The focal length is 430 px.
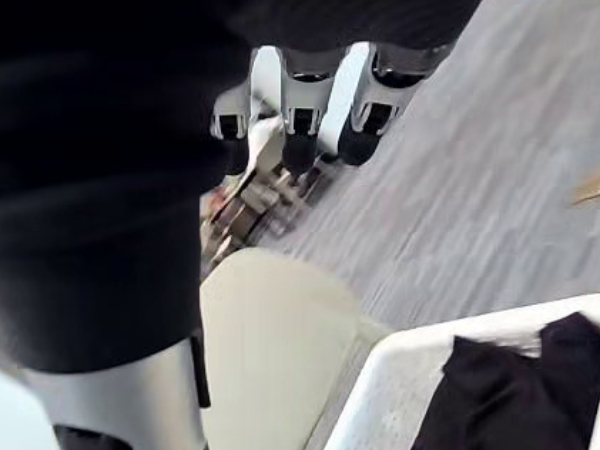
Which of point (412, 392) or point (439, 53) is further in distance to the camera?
point (412, 392)

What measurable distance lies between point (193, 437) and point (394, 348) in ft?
1.354

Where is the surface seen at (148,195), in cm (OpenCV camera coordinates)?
(-1.9, -0.4, 5.2)

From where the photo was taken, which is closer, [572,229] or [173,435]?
[173,435]

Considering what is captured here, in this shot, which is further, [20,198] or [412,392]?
[412,392]

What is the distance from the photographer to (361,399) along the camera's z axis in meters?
0.433

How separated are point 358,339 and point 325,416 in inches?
3.55

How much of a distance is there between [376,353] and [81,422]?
42.7 cm

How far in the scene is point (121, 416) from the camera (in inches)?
2.28

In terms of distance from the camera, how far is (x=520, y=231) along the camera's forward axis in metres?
1.491

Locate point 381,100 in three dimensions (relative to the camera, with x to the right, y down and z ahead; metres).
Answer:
(0.027, -0.042, 0.158)

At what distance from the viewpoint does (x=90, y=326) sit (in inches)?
2.08

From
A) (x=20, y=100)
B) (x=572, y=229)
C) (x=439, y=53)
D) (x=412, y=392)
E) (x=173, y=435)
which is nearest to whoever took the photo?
(x=20, y=100)

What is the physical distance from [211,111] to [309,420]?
434 millimetres

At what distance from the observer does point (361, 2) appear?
0.071 m

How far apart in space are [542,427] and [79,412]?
13.25 inches

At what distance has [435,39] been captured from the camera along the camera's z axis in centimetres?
8.8

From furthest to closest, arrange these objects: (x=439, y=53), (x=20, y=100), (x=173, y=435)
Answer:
(x=439, y=53) → (x=173, y=435) → (x=20, y=100)

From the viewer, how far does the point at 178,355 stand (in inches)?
2.41

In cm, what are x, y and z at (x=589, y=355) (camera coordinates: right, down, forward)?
(18.6, 8.6, 30.3)

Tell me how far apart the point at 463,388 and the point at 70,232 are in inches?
15.24

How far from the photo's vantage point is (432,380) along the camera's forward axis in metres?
0.439

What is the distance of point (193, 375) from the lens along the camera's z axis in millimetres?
65
